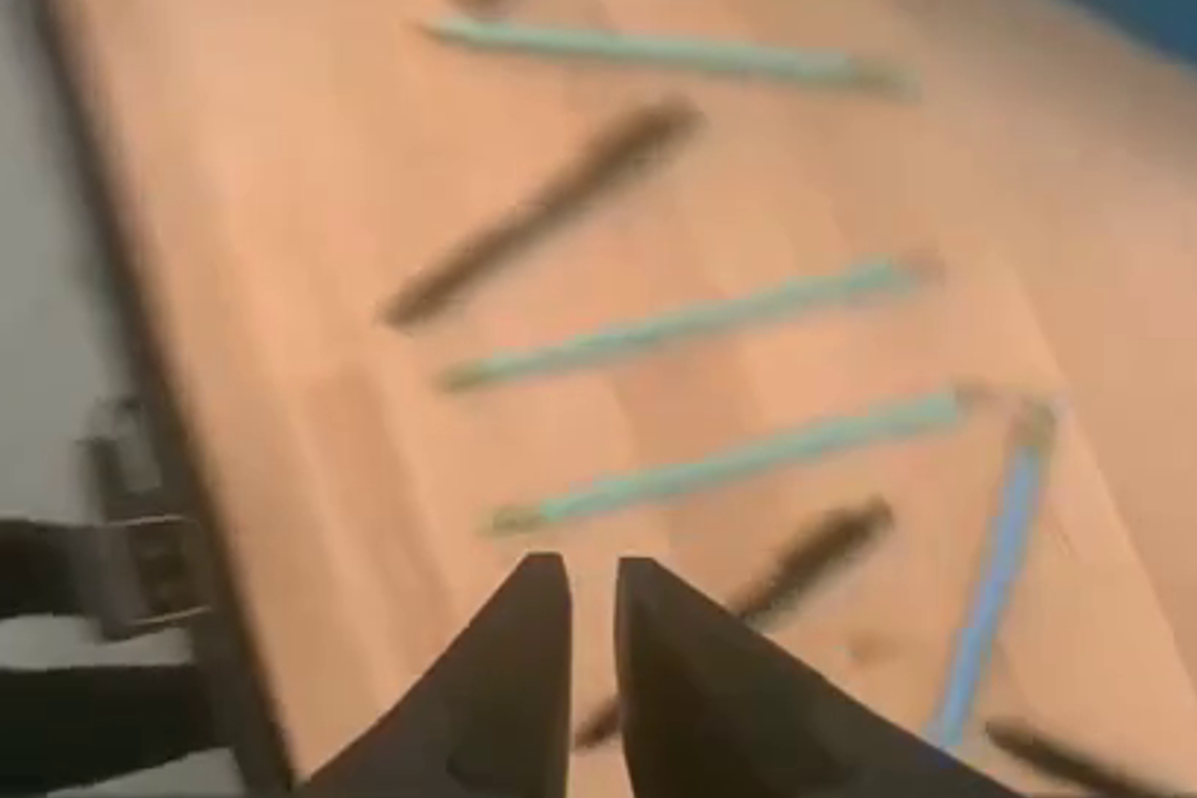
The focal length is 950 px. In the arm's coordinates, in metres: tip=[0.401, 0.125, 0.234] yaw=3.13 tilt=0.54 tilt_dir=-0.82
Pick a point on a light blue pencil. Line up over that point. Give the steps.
Light blue pencil: at (878, 277)
Going straight down, the gripper lands at: (809, 514)
Offset right in the picture ≈ 0.023 m
Offset up in the picture ≈ 0.082 m
Picture right, in the arm's axes = (cos(yaw), sin(yaw)) = (cos(3.13), sin(3.13)) = (-1.000, 0.012)
Picture up, in the arm's axes = (-sin(yaw), cos(yaw)) = (-0.012, -1.000)
Move = offset right · picture right + offset up · picture up = 0.023 · (-1.000, 0.012) + 0.082 · (-0.012, -1.000) = (-0.024, -0.082) m
Goal = tip + move = (0.401, 0.125) + (-0.024, -0.082) = (0.377, 0.043) m
Length of the move = √((-0.024)² + (-0.082)²) = 0.085 m
Lined up already (within 0.02 m)? 0.085 ≥ 0.02, so no
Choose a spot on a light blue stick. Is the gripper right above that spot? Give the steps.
Light blue stick: at (1007, 538)
Going straight down, the gripper lands at: (809, 514)
Offset right in the picture ≈ 0.063 m
Offset up in the picture ≈ -0.007 m
Picture right, in the arm's axes = (cos(yaw), sin(yaw)) = (cos(3.13), sin(3.13)) = (-1.000, 0.012)
Picture up, in the arm's axes = (-sin(yaw), cos(yaw)) = (-0.012, -1.000)
Move = offset right · picture right + offset up · picture up = 0.063 · (-1.000, 0.012) + (-0.007) · (-0.012, -1.000) = (-0.063, 0.008) m
Goal = tip + move = (0.401, 0.125) + (-0.063, 0.008) = (0.338, 0.133) m
Length of the move = √((-0.063)² + 0.008²) = 0.064 m
Lined up (within 0.02 m)? 0.064 ≥ 0.02, so no
